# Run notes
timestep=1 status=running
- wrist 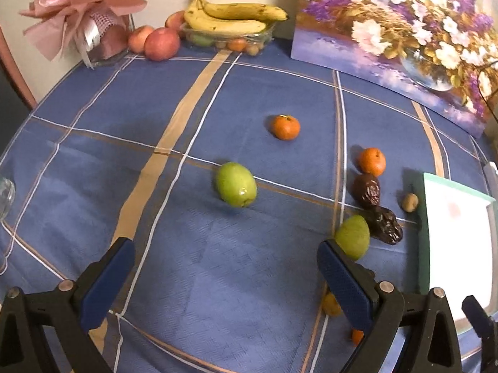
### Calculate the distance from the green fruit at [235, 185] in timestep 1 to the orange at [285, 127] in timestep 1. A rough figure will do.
11 centimeters

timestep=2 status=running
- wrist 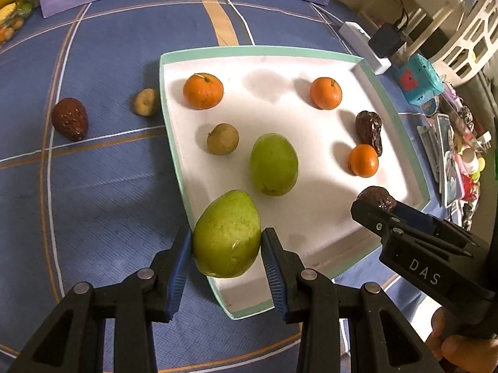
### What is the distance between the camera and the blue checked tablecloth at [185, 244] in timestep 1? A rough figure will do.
21 centimeters

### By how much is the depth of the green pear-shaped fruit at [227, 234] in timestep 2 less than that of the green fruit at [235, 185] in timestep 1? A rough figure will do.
10 centimeters

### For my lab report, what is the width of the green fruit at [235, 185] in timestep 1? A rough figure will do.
4 centimeters

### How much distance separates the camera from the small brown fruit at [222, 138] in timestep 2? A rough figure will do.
17 centimeters

